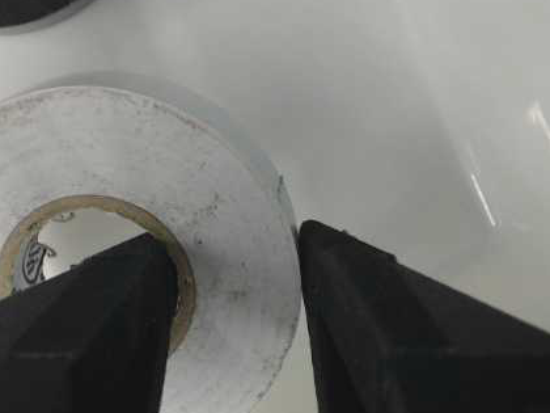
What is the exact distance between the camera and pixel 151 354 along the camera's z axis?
0.442 ft

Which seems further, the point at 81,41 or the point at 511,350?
the point at 81,41

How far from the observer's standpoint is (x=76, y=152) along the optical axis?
0.444 feet

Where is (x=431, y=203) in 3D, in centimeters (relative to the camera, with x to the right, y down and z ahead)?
(4.0, -0.1, 22.0)

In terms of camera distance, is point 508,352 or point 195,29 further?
point 195,29

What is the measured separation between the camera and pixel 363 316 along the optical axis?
103 millimetres

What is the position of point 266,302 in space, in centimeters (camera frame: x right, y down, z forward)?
(-0.1, 1.6, 14.3)

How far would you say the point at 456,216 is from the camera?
0.727ft

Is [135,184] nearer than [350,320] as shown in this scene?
No

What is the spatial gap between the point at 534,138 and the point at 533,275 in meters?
0.037

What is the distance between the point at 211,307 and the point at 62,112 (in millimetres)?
40

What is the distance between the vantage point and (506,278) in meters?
0.220

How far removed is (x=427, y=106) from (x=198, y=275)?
0.321 feet

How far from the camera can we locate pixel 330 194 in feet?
0.705

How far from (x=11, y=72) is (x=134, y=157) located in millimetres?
78

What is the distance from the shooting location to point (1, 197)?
13.6cm

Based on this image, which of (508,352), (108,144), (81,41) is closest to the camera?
(508,352)

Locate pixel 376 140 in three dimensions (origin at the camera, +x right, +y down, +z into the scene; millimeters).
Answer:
(25, -16, 215)

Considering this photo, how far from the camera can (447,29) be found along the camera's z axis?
205mm

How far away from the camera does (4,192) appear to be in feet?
0.446

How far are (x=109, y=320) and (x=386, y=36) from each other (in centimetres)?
13.2

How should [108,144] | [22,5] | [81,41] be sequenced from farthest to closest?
[81,41], [22,5], [108,144]

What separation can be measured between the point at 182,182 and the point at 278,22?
8.4 centimetres
